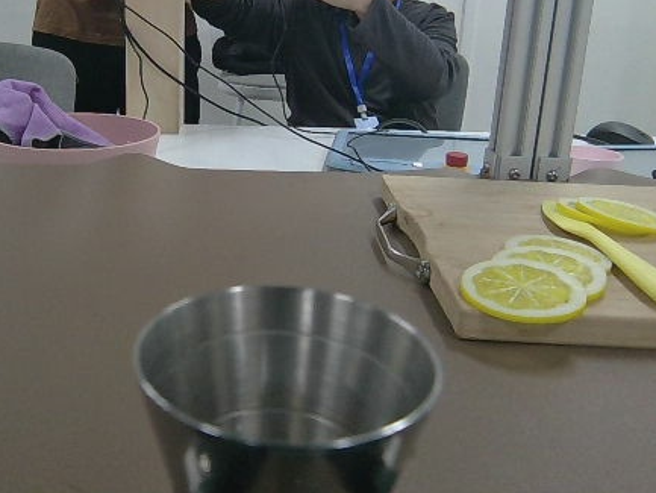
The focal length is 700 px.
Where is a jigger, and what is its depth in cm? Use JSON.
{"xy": [288, 393], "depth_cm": 13.1}
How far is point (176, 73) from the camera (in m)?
1.22
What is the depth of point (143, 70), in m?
1.21
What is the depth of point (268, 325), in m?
0.13
